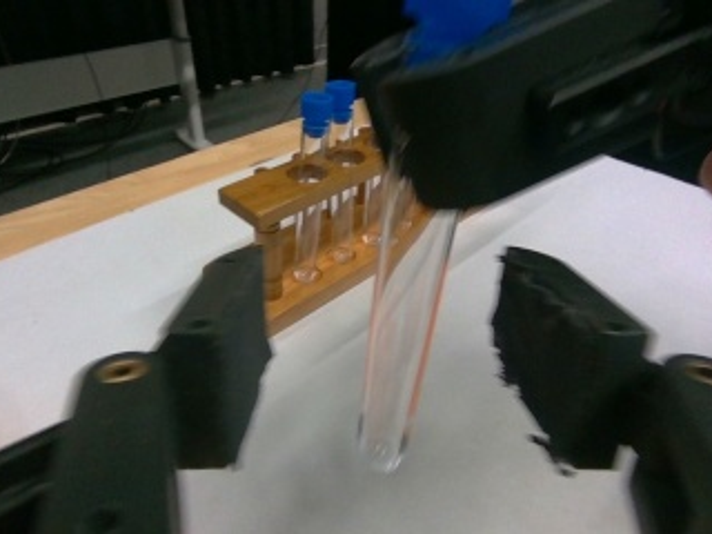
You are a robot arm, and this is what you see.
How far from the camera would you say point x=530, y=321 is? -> 8.8 cm
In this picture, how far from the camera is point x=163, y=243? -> 34.9 cm
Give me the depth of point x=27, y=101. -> 142.4 cm
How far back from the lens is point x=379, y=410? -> 11.8 cm
